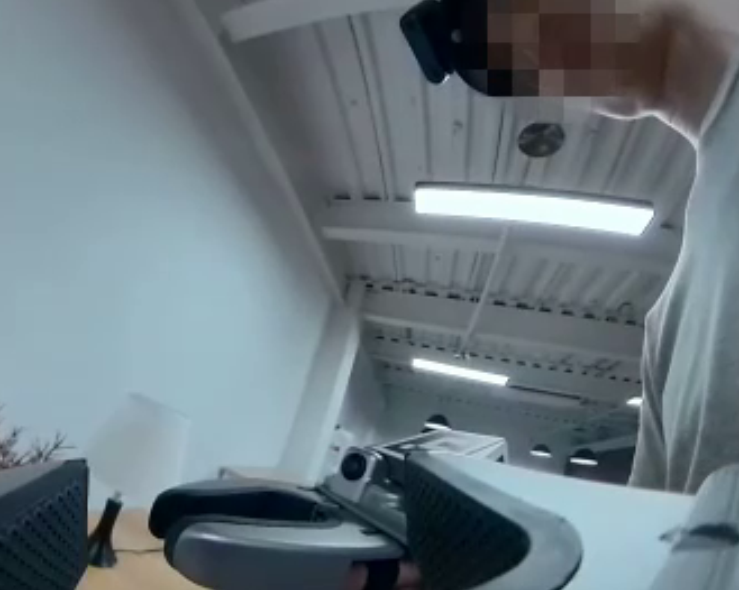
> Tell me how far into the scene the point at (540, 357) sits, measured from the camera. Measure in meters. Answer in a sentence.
In camera coordinates, the point at (540, 357) has a depth of 4.03 meters.
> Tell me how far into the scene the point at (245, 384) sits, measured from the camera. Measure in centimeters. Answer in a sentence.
The distance between the lens and the point at (245, 384) is 200 centimeters.
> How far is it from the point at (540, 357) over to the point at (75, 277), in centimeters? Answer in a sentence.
The 3D distance between the point at (540, 357) and the point at (75, 277) comes to 440 centimeters.
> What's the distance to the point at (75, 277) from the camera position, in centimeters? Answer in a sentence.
The camera sees the point at (75, 277) at a depth of 83 centimeters.
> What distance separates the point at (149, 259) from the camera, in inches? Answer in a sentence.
The distance from the camera to the point at (149, 259) is 45 inches.
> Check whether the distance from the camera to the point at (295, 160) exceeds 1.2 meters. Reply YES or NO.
YES.
